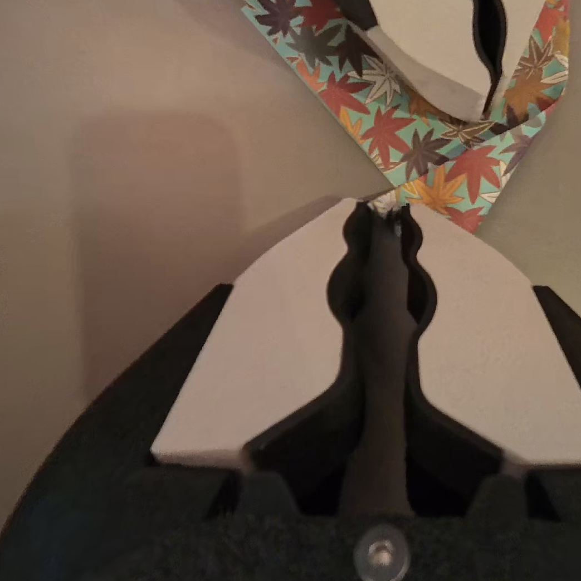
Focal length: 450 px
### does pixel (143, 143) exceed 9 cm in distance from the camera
Yes.

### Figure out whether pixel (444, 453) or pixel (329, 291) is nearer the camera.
Pixel (444, 453).

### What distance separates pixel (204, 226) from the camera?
Approx. 15.2 cm.

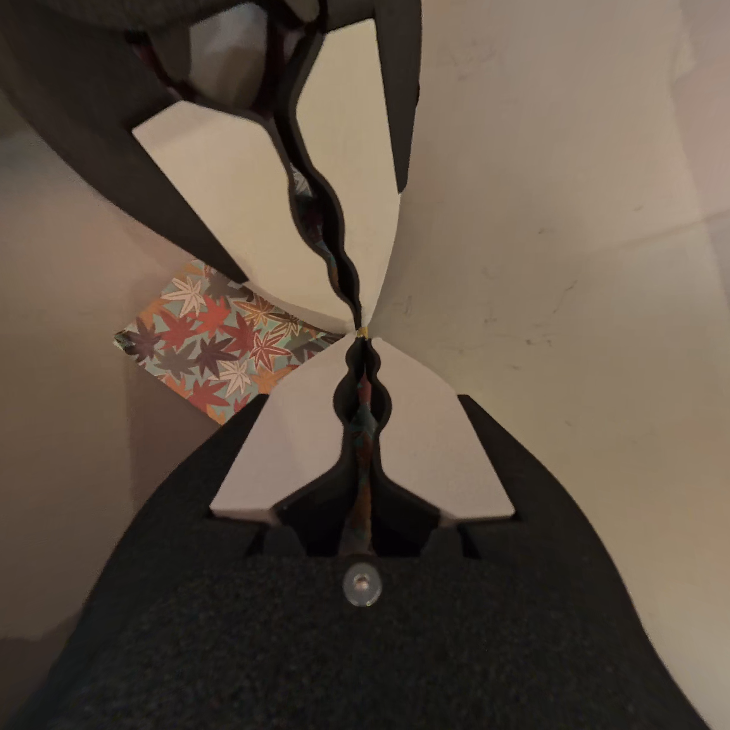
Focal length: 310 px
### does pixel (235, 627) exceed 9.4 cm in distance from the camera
No.

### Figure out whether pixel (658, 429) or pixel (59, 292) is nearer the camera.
Pixel (59, 292).

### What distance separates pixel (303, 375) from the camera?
Approx. 10.2 cm.

